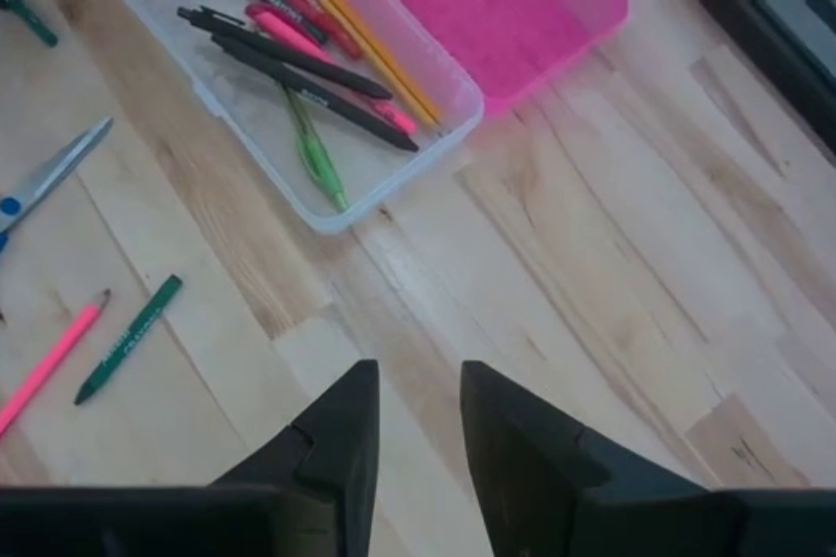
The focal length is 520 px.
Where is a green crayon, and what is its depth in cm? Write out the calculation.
Pixel: (154, 306)
Opposite edges: (77, 404), (176, 279)
Span in the image = √((176 − 77)² + (404 − 279)²) = 159 px
Physical span ≈ 8.7 cm
Distance = focal length × physical span ÷ span in the image = 520 × 8.7 ÷ 159 = 28.5 cm
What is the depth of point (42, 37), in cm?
33.6
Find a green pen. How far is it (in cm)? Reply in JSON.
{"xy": [314, 157], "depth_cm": 32.3}
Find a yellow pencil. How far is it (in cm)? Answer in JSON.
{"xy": [413, 88], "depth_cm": 33.9}
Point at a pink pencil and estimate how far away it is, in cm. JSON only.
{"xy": [44, 368], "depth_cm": 28.7}
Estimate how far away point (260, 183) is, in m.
0.327
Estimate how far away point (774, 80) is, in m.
0.376
